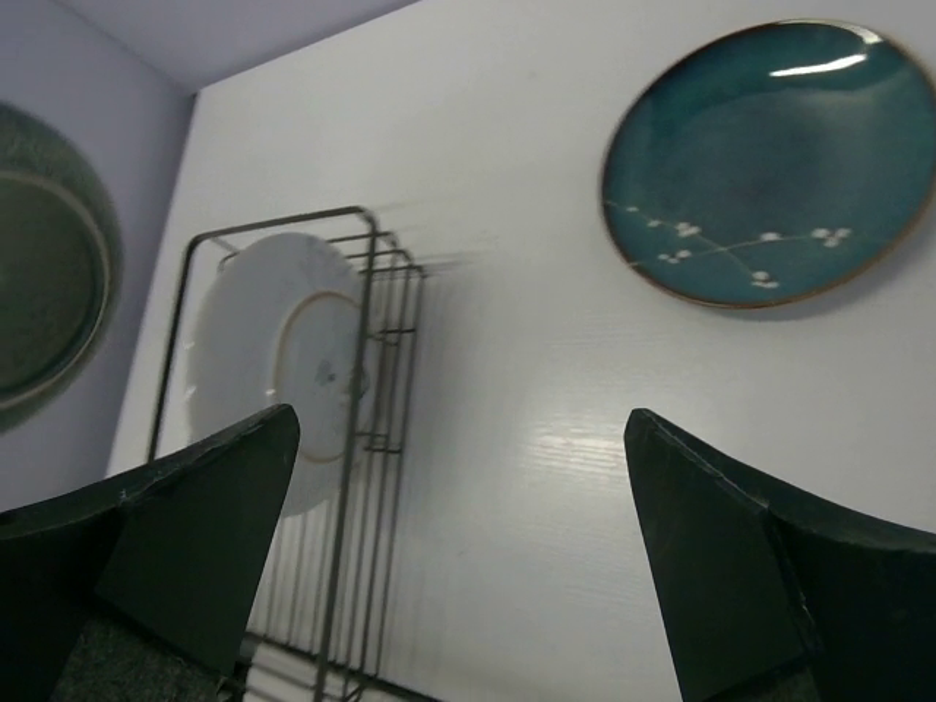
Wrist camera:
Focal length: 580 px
remaining fingertip advance to the white plate @ (281, 313): 180 millimetres
the teal plate @ (771, 167) ahead of fingertips along the gripper's pointing direction: 278 millimetres
lateral correction for the white plate @ (281, 313): left
